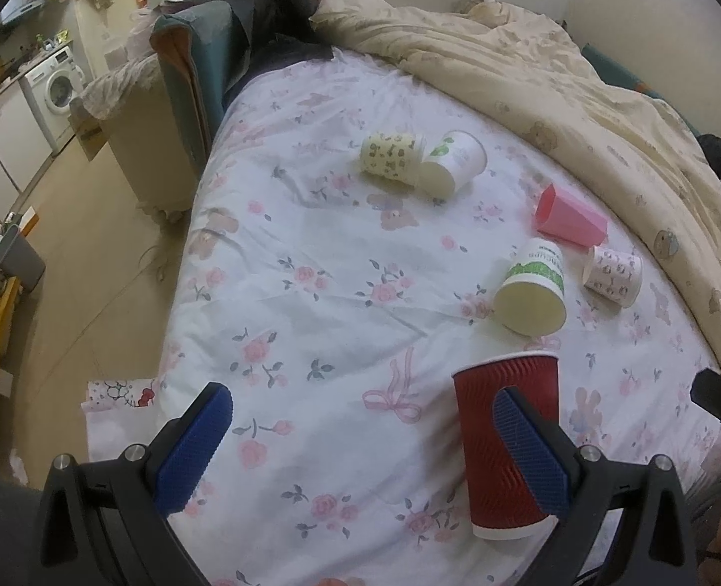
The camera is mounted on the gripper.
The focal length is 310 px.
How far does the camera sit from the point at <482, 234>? 33.7 cm
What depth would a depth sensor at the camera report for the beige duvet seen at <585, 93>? 55.8 cm
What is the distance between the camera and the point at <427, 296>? 28.4 cm
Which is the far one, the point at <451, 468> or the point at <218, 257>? the point at <218, 257>
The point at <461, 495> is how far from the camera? 19.3 cm
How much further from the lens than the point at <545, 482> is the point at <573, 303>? 23.9 cm
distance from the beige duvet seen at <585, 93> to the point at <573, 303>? 74.9 cm
